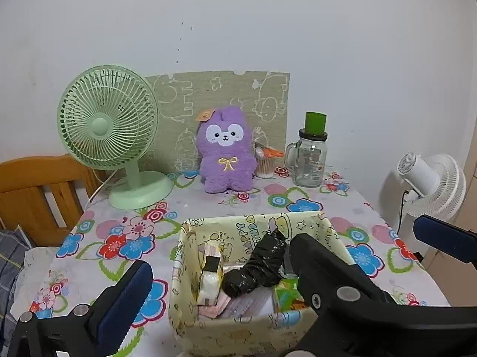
From the camera's view, to reach the green desk fan seen at (108,114), which way must the purple plush toy travel horizontally? left
compared to the purple plush toy, is the green desk fan seen at (108,114) farther from or closer to the camera? closer
Does sliding the green desk fan seen at (108,114) across to the green lid bring it closer to the camera or take it farther from the camera? farther
i need to know: does the green desk fan seen at (108,114) go farther from the camera or closer to the camera when it's moved to the white fan seen at (436,178)? farther
The direction from the green desk fan seen at (108,114) to the white fan seen at (436,178) in the image: down or up? down
